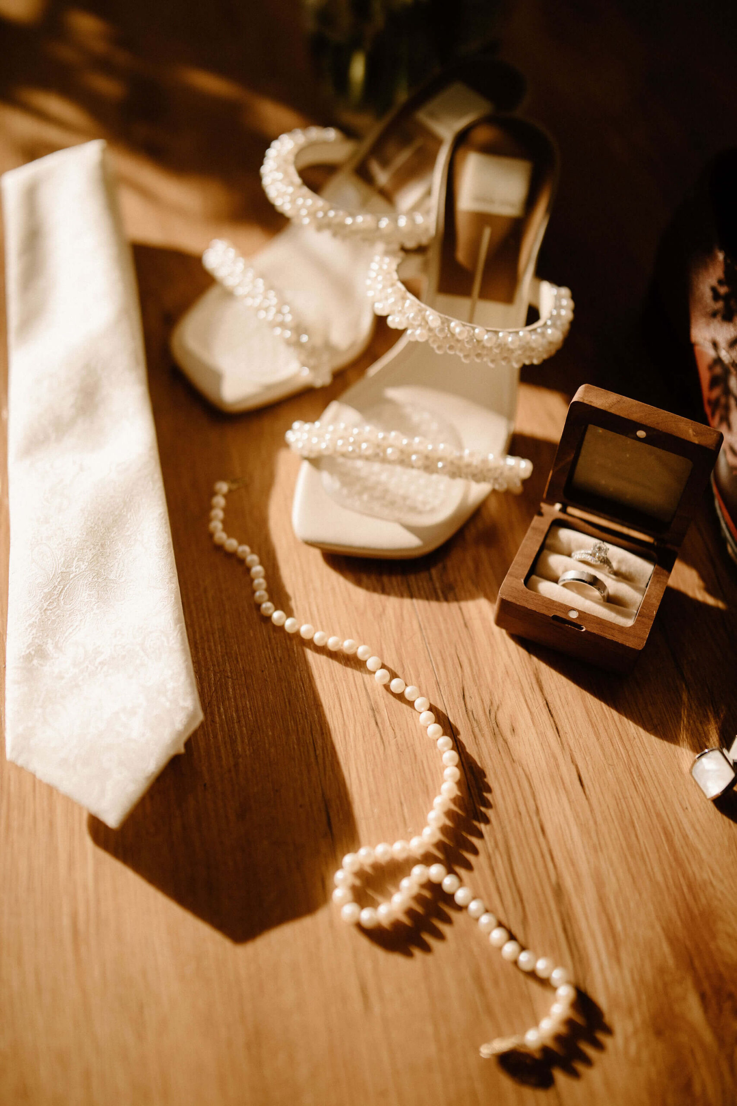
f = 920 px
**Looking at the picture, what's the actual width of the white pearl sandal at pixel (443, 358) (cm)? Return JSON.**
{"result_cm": 7.4}

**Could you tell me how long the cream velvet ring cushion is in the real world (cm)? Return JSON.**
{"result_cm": 4.3}

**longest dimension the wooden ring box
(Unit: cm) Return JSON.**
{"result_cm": 9.6}

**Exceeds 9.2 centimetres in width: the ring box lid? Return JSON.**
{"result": false}

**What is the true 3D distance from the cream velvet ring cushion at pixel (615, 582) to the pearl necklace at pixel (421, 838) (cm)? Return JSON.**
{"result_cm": 11.9}

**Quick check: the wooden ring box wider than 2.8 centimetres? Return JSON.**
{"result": true}

